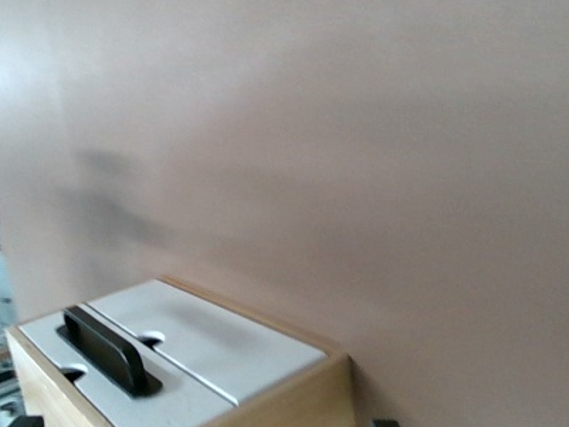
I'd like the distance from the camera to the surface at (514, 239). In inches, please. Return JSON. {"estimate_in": 13.5}
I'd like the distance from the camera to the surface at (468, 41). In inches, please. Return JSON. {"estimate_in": 13.1}
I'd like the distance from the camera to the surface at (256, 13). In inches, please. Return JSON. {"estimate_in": 18.2}
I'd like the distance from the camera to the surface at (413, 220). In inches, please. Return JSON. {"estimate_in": 15.6}
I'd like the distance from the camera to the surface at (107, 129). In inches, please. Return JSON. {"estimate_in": 29.4}
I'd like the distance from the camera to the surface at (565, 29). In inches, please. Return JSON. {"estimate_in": 11.6}
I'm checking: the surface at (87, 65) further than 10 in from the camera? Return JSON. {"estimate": true}
